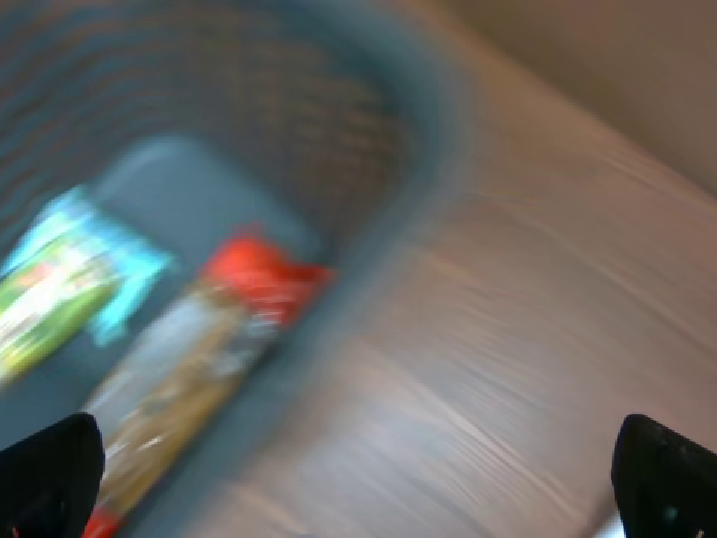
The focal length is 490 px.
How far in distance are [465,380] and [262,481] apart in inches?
8.29

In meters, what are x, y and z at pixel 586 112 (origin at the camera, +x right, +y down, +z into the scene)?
(0.267, -0.183, 0.570)

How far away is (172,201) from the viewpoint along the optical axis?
0.45 m

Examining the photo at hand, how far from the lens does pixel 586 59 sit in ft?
1.82

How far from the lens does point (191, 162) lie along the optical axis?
46.3 centimetres

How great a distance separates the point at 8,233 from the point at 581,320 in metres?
0.53

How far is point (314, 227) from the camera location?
46.3 cm

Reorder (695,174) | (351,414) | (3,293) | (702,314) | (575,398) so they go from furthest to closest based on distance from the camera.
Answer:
(695,174) > (702,314) > (575,398) > (351,414) > (3,293)

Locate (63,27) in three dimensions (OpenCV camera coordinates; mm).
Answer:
(-204, -167, 329)

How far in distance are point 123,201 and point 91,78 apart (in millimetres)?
115

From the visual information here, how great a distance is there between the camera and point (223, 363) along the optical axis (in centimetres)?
38.7

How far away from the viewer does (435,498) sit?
1.449 ft

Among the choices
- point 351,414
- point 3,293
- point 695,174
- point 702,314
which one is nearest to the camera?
point 3,293

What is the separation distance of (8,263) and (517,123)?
1.726 ft

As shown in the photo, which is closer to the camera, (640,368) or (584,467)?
(584,467)

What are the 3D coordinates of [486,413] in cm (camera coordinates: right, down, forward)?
(12.3, 13.8, 46.7)

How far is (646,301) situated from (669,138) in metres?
0.20

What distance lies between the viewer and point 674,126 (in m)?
0.54

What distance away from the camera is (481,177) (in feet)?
1.74

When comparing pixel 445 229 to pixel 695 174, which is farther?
pixel 695 174

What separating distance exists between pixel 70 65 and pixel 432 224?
1.131 feet

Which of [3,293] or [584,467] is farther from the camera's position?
[584,467]

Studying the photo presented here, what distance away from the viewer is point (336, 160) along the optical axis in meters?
0.48
